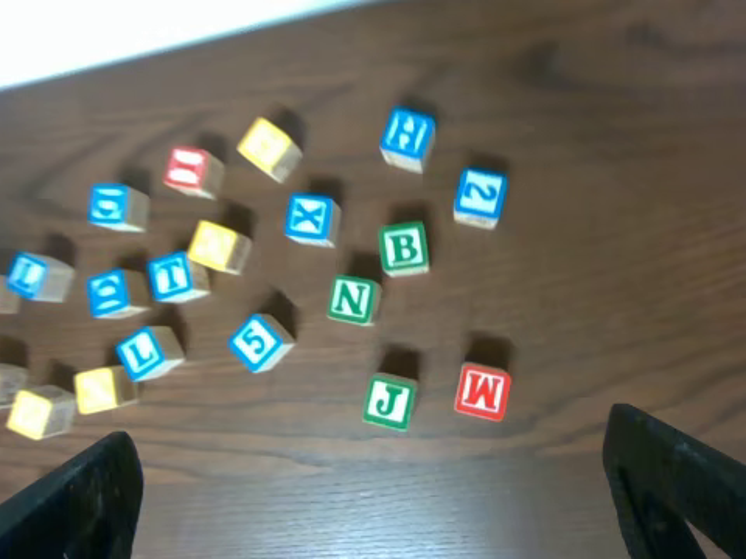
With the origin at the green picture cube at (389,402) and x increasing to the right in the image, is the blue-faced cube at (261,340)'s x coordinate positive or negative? negative
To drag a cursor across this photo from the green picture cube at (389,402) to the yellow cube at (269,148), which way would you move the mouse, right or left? left
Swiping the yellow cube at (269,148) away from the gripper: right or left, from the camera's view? left
